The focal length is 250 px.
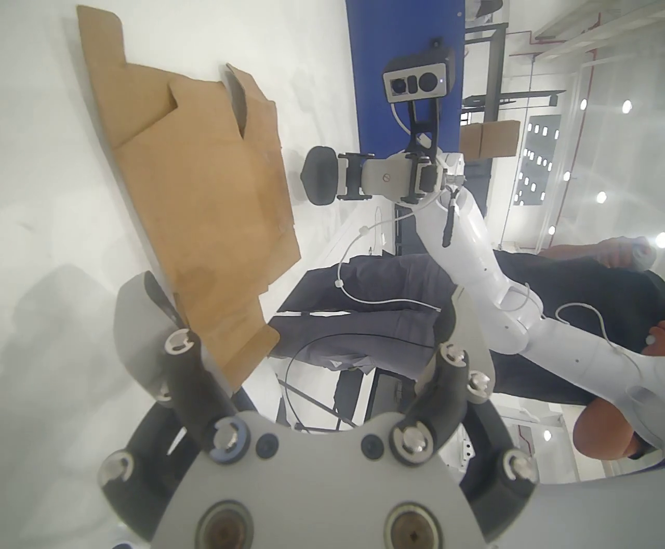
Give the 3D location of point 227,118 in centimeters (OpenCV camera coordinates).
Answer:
(-6.5, -10.5, 16.5)

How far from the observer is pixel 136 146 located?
4.72 inches

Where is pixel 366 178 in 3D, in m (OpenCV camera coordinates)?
(0.048, -0.106, 0.274)

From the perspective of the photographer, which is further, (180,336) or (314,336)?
(314,336)

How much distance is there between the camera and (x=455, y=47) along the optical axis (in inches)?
16.39

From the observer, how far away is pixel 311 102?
0.306 metres

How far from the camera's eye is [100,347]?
11.9 cm

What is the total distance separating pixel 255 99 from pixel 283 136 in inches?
2.54

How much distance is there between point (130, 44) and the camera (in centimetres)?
11.7

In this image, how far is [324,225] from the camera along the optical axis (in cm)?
36.9

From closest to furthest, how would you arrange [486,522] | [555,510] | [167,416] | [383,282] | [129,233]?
1. [486,522]
2. [167,416]
3. [129,233]
4. [555,510]
5. [383,282]

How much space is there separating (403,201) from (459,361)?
22.8 centimetres

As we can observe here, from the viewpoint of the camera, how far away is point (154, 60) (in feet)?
0.428

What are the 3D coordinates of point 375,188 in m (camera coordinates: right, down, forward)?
(0.059, -0.095, 0.275)

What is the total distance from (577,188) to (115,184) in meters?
7.583

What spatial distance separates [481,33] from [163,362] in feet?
6.874

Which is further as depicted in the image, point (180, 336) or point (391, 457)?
point (180, 336)

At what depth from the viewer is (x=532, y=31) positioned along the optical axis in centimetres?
448.5

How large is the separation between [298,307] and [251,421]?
99.0 cm

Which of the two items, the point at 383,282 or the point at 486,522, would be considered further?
the point at 383,282

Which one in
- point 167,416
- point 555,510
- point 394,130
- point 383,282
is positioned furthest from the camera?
point 383,282

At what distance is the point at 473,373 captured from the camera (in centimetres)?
8.2
